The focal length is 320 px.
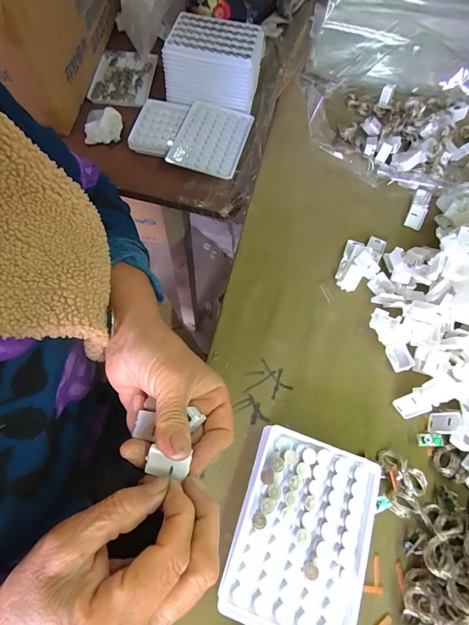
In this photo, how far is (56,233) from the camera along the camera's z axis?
238 mm

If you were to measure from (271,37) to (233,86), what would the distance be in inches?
7.85

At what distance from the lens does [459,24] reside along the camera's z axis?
522mm

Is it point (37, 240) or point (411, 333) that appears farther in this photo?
point (411, 333)

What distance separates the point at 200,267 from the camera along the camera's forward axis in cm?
126.1

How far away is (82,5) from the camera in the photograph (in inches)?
17.57

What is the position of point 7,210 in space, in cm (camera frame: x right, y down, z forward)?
(-14.8, -6.7, 21.2)

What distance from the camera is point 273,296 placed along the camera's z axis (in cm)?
34.2

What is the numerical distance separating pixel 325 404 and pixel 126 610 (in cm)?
21.6

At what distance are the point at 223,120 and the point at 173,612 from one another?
53.0 cm

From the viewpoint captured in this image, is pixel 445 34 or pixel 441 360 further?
pixel 445 34

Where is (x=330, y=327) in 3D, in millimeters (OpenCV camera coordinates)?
(99, 16, 336)

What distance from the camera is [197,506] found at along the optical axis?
18.4 cm

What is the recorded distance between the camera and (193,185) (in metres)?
0.452

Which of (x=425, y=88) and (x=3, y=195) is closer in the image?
(x=3, y=195)

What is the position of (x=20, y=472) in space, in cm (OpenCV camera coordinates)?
(-15.0, 11.2, 22.7)

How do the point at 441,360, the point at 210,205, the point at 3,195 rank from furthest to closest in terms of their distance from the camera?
the point at 210,205 > the point at 441,360 > the point at 3,195

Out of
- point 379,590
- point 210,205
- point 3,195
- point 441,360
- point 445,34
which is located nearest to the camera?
point 3,195

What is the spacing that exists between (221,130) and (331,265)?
0.887ft

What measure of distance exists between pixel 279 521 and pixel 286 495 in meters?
0.020

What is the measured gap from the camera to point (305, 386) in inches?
12.31

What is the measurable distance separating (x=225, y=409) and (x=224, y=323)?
0.102 metres

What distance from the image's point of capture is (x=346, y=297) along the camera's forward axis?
13.91 inches
